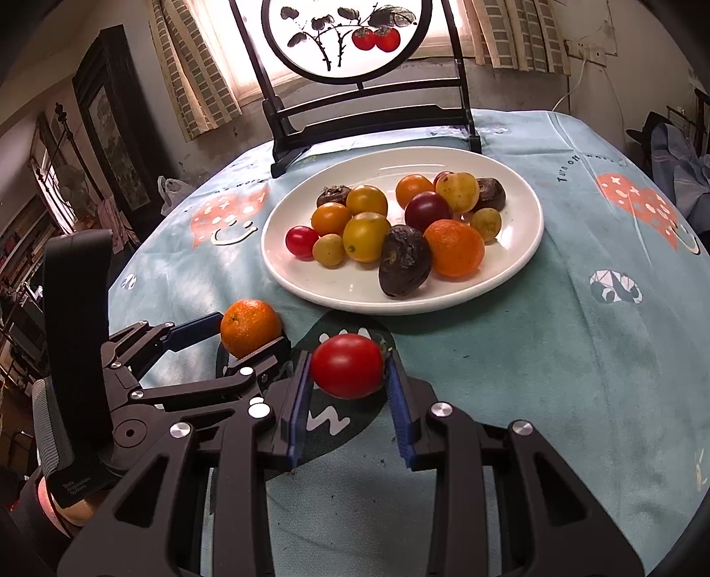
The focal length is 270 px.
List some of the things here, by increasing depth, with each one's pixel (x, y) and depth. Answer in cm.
dark wrinkled avocado: [405, 262], 16.6 cm
orange tomato: [457, 249], 16.7 cm
yellow tomato: [363, 236], 19.7 cm
yellow tomato: [461, 191], 20.3 cm
white oval plate: [353, 286], 20.8 cm
dark wrinkled avocado: [492, 194], 21.5 cm
orange tomato: [331, 218], 23.3 cm
orange tomato: [410, 185], 23.3 cm
yellow tomato: [361, 198], 23.6 cm
dark wrinkled avocado: [339, 194], 26.9 cm
white plastic bag: [173, 191], 98.4 cm

